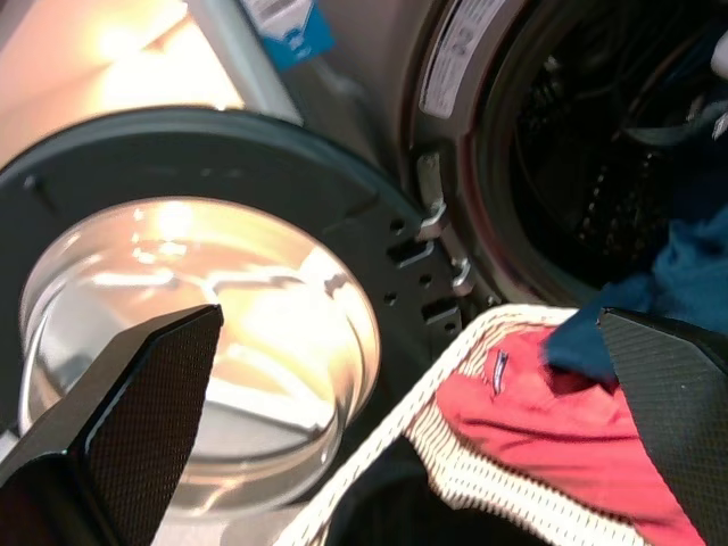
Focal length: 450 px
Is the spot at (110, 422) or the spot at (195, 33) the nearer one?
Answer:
The spot at (110, 422).
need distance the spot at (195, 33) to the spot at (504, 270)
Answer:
30.8 cm.
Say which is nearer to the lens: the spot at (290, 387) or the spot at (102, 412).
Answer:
The spot at (102, 412).
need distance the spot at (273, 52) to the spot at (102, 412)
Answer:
31.8 cm.
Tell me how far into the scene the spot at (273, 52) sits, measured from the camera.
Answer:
32.5 cm.
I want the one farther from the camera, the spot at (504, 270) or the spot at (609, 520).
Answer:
The spot at (504, 270).
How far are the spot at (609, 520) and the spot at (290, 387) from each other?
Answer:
23.6 cm.
